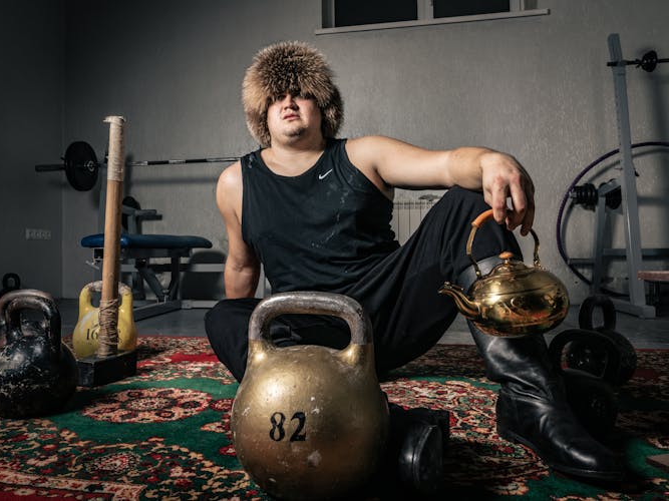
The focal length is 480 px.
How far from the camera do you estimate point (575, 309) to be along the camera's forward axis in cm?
395

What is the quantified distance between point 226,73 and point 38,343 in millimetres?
4074

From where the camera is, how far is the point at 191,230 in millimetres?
4818

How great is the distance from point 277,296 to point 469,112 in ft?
13.4

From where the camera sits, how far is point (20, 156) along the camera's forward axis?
4.39 metres

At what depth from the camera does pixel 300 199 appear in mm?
1463

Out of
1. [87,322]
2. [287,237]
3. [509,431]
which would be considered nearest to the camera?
[509,431]

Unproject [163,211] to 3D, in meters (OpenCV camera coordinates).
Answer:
(-1.75, -0.40, 4.87)

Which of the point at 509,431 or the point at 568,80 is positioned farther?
the point at 568,80

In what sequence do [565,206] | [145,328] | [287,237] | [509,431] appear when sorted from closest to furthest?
[509,431], [287,237], [145,328], [565,206]

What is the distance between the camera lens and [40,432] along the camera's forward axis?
1.17m

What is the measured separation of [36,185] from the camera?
4599 mm

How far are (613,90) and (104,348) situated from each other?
449cm

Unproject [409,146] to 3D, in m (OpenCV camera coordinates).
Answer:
(0.21, -0.30, 1.38)

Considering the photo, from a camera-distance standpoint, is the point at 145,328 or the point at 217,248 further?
the point at 217,248

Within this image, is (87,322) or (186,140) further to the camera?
(186,140)

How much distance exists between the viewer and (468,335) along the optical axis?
9.15ft

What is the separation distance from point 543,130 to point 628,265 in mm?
1399

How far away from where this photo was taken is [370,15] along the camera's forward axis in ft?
15.6

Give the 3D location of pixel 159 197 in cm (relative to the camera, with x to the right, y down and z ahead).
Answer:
(-179, -54, 488)

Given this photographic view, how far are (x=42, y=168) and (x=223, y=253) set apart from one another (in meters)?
1.79

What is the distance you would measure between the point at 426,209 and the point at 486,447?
341cm

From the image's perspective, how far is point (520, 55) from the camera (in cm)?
434
